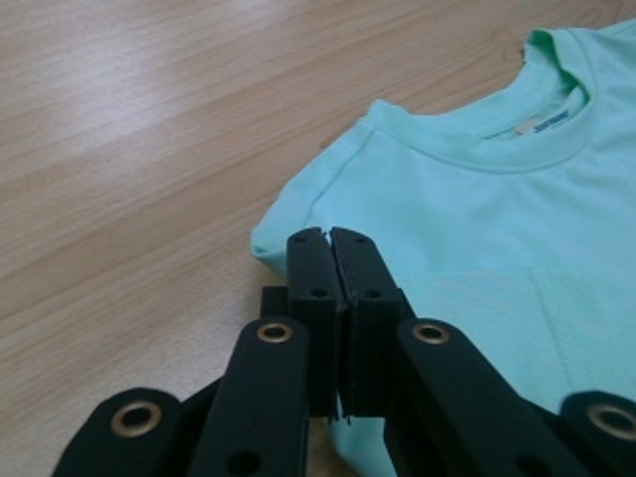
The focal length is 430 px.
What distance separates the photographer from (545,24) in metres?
0.257

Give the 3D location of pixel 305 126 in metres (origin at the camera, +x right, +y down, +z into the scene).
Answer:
(-0.006, -0.047, 0.179)

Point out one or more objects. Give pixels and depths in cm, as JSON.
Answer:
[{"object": "neck label", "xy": [551, 124], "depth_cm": 19.0}]

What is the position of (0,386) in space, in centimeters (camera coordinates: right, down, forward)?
(-8.2, 3.9, 10.6)

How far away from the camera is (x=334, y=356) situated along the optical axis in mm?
80

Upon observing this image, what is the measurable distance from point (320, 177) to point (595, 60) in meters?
0.169

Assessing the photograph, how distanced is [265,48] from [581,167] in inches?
5.90

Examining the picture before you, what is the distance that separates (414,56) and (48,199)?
0.588 feet

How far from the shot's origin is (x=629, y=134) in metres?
0.202

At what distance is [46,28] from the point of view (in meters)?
0.194

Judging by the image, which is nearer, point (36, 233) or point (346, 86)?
point (36, 233)

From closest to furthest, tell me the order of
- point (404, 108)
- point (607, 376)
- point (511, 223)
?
point (607, 376), point (511, 223), point (404, 108)

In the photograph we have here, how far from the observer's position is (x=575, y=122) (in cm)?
19.4

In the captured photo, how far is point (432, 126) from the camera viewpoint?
0.180m

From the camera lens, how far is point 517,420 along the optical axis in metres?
0.055

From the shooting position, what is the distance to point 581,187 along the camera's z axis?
0.584 feet

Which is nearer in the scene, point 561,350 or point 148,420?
point 148,420

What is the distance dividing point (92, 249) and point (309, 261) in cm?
8.0
